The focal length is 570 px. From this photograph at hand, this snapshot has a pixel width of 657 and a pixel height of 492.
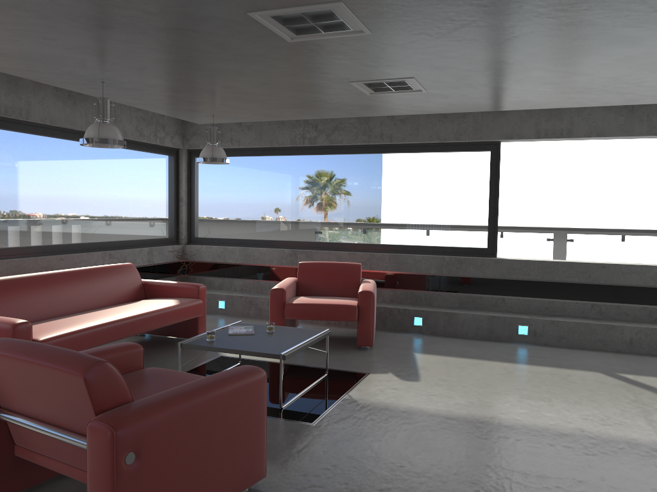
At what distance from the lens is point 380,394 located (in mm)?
4789

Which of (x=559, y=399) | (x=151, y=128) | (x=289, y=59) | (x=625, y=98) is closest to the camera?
(x=289, y=59)

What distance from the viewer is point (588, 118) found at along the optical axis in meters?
6.78

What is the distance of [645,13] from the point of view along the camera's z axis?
3098 mm

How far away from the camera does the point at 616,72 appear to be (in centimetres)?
438

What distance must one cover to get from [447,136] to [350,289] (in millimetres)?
2366

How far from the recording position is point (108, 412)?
2391 mm

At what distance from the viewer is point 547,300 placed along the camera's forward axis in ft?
23.1

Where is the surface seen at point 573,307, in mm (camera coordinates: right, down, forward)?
(2993, 747, 6939)

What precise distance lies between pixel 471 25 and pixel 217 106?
3.43m

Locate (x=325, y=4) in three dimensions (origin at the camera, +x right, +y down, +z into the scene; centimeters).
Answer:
(-2, -129, 303)

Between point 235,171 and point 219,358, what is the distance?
3.68 m

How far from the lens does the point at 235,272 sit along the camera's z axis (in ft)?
28.2

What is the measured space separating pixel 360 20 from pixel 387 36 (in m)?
0.36

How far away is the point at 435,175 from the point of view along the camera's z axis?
7.64 m

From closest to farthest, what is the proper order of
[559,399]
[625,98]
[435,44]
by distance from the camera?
[435,44] → [559,399] → [625,98]

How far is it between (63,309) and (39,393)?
3.21 meters

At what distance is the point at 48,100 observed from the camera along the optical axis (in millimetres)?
6391

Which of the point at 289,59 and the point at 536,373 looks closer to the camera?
the point at 289,59

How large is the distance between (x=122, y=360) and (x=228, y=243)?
209 inches

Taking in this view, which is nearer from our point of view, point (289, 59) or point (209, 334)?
point (289, 59)

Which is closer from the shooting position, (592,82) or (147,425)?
(147,425)

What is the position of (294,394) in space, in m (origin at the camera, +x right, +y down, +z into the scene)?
(-0.29, 1.24, 4.76)
